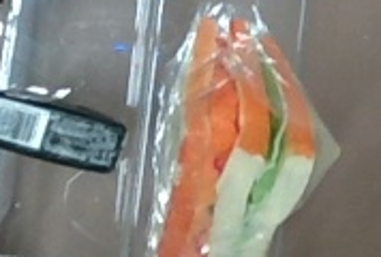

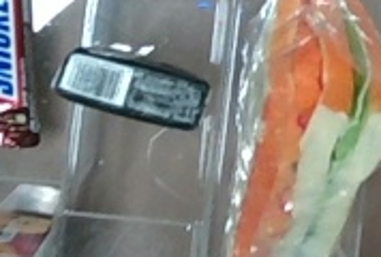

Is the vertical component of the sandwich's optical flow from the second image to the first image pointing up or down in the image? Down
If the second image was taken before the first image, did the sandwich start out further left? No
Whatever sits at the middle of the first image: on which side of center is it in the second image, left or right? Right
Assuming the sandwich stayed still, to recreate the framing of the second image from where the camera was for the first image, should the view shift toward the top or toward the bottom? Toward the bottom
